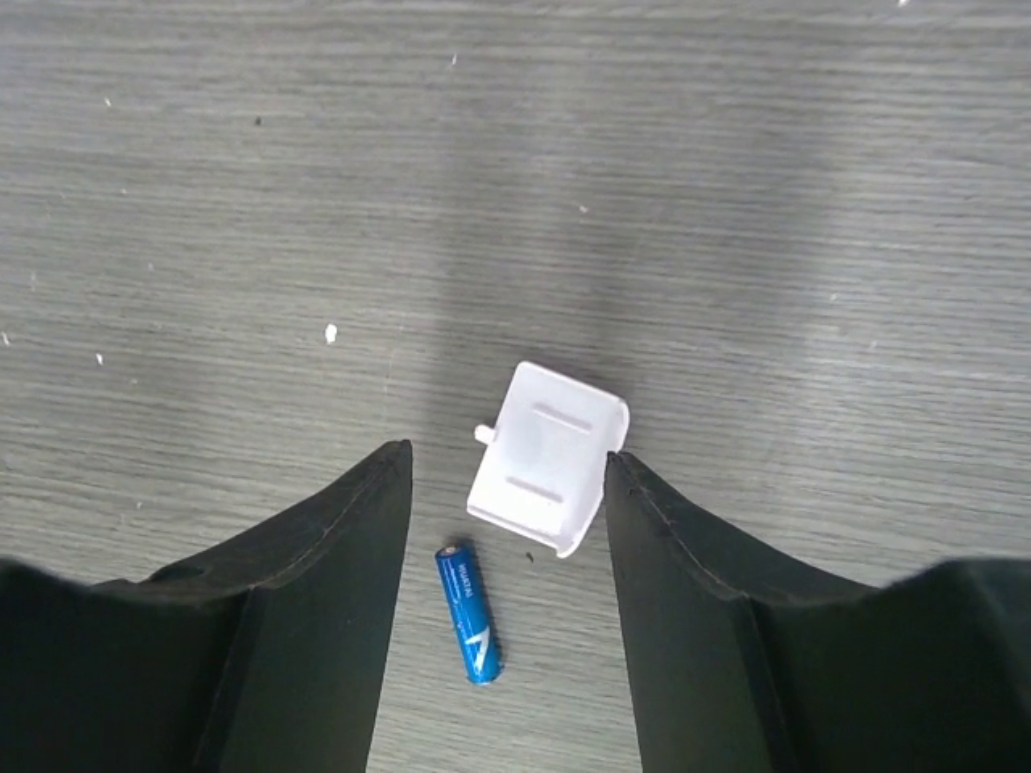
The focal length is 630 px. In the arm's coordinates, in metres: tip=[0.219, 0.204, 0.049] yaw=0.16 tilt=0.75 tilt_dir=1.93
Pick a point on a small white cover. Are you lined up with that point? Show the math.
Small white cover: pixel (538, 483)
Going straight down, the gripper lands at: (529, 432)
Gap right in the picture ≈ 0.003 m
Gap up in the picture ≈ -0.016 m
Picture right, in the arm's axes = (cos(yaw), sin(yaw)) = (cos(0.16), sin(0.16)) = (0.987, 0.159)
Picture up, in the arm's axes = (-sin(yaw), cos(yaw)) = (-0.159, 0.987)
Move = gap right × picture right + gap up × picture up = 0.003 × (0.987, 0.159) + (-0.016) × (-0.159, 0.987) = (0.006, -0.015) m
New position = tip + move = (0.219, 0.204) + (0.006, -0.015) = (0.225, 0.189) m
Distance to move = √(0.006² + (-0.015)²) = 0.016 m
Lined up (within 0.02 m)? 0.016 < 0.02, so yes
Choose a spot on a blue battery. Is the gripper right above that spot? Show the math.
Blue battery: pixel (471, 615)
Going straight down, the gripper lands at: (529, 432)
Gap right in the picture ≈ -0.016 m
Gap up in the picture ≈ -0.054 m
Picture right, in the arm's axes = (cos(yaw), sin(yaw)) = (cos(0.16), sin(0.16)) = (0.987, 0.159)
Picture up, in the arm's axes = (-sin(yaw), cos(yaw)) = (-0.159, 0.987)
Move = gap right × picture right + gap up × picture up = -0.016 × (0.987, 0.159) + (-0.054) × (-0.159, 0.987) = (-0.007, -0.056) m
New position = tip + move = (0.219, 0.204) + (-0.007, -0.056) = (0.212, 0.148) m
Distance to move = √((-0.007)² + (-0.056)²) = 0.056 m
Lined up (within 0.02 m)? 0.056 ≥ 0.02, so no
